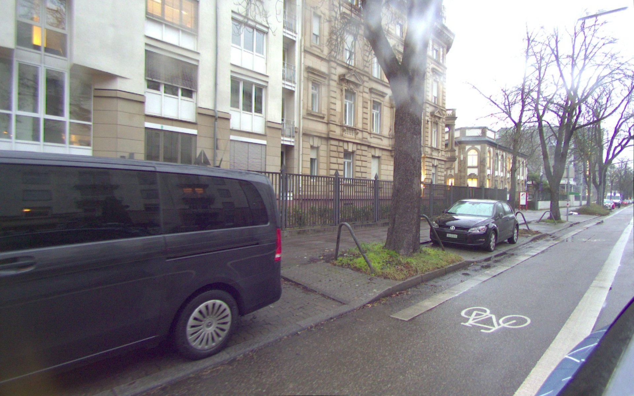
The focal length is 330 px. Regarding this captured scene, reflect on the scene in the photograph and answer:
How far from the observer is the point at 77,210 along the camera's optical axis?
2.46 meters

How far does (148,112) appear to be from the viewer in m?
13.1

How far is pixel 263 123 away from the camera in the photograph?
17.0 m

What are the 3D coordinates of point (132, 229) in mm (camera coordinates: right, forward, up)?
(-1508, 2740, -286)

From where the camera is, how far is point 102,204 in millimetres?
2569

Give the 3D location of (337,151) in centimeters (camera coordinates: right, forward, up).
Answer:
(157, 2060, 255)

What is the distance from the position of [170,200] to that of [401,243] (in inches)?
210

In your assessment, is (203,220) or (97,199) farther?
(203,220)

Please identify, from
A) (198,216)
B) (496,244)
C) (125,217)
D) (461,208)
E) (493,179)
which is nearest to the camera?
(125,217)

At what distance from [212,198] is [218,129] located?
41.4 feet

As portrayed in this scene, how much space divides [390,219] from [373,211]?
734cm

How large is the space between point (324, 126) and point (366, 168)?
4570mm

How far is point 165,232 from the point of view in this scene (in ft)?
9.30

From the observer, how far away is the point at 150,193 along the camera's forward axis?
9.34 feet

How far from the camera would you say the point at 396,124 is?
286 inches

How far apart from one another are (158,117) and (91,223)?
12000mm

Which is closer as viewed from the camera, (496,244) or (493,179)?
(496,244)

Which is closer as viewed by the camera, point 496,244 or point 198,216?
point 198,216

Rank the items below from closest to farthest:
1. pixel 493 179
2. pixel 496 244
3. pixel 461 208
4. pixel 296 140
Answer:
pixel 496 244 < pixel 461 208 < pixel 296 140 < pixel 493 179

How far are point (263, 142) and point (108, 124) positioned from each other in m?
6.84

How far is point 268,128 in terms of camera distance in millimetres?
17073

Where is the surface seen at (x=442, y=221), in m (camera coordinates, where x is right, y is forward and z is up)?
(3.85, 9.73, -0.79)

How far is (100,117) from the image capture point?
12122 mm
